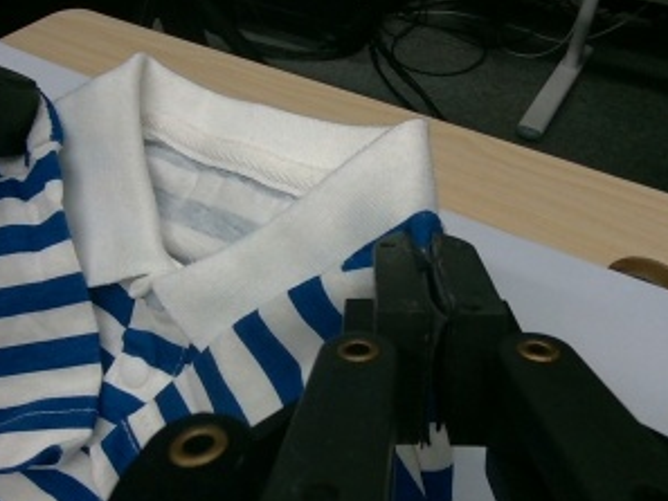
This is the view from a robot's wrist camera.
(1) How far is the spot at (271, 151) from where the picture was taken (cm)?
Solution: Somewhere near 14.9 cm.
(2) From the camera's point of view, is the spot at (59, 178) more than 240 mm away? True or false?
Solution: false
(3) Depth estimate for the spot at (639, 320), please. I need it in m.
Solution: It's 0.210 m away.
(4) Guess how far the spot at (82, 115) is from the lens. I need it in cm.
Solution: I'd estimate 16.7 cm.
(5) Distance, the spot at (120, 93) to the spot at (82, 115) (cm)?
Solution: Just about 1.6 cm.
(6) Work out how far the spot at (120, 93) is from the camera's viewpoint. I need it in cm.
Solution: It's 16.2 cm away.
